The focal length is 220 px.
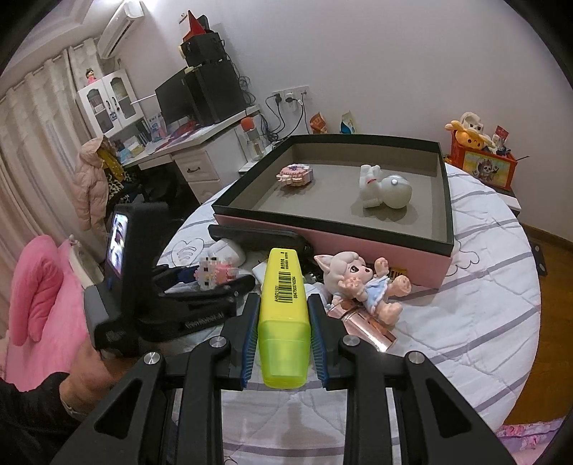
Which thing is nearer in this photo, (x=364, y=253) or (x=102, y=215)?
(x=364, y=253)

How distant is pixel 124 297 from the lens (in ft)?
0.394

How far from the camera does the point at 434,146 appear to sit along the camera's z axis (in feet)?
0.867

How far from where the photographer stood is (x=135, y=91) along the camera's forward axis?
4.889 feet

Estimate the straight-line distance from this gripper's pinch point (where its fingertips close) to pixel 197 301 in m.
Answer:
0.084

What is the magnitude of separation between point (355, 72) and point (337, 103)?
0.224 metres

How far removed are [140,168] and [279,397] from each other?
5.873ft

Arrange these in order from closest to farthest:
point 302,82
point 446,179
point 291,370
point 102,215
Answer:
point 291,370 → point 446,179 → point 302,82 → point 102,215

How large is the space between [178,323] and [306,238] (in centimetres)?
14.5

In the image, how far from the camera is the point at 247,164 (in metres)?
1.217

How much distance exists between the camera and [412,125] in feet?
2.877

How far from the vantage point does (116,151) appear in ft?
4.479

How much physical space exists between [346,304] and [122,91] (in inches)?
105.05

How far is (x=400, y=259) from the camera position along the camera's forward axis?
0.582 feet

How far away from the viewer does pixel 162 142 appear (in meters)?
1.383

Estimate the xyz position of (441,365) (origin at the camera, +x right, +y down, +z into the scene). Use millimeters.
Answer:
(129, 98, 125)

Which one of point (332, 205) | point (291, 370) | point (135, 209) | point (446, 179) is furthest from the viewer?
point (332, 205)

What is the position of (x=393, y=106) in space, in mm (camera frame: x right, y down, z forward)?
(568, -708, 857)

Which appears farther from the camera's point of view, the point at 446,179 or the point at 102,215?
the point at 102,215

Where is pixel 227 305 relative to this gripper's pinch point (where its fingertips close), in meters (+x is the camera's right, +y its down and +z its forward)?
(-0.047, 0.013, 0.046)

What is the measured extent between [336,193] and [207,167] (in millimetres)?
943

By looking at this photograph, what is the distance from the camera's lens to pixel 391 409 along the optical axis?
0.113m

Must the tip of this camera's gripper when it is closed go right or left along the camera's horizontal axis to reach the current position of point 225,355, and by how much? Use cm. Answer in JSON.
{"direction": "left", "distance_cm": 2.2}

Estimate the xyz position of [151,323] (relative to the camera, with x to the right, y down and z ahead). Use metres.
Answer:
(-0.090, 0.054, 0.127)

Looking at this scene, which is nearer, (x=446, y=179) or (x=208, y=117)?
(x=446, y=179)

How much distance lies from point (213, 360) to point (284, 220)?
0.173 m

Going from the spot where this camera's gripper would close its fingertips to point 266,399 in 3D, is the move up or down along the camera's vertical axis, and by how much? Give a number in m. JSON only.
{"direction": "down", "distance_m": 0.091}
